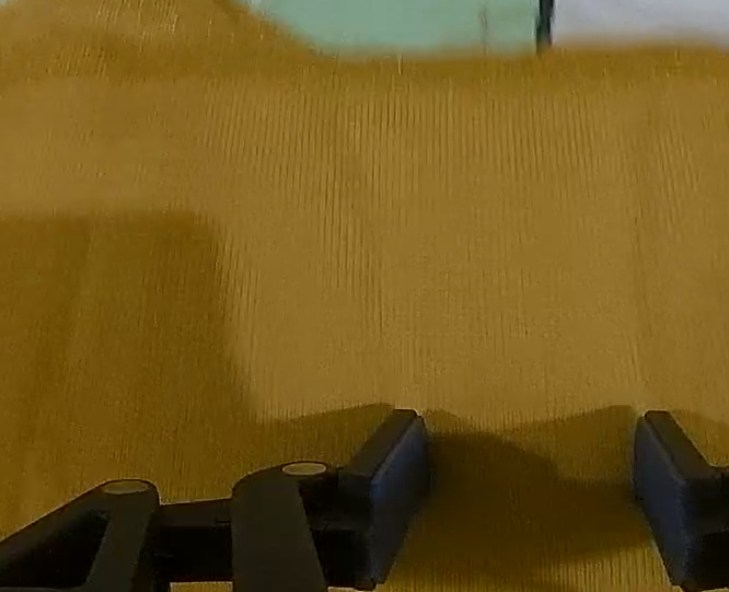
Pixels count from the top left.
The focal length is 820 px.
The camera sees point x=367, y=68 at a depth of 0.198 metres.
Looking through the camera, point x=654, y=305 is about 0.166 metres away.
The depth of point x=685, y=466 is 0.112 metres.
The estimated depth of point x=186, y=397 from the camera is 0.167 metres.
Measured from the camera, point x=725, y=144 is 0.180 metres away.
Measured in 3D, the distance from point x=367, y=68 to point x=186, y=397 is 0.091 metres.
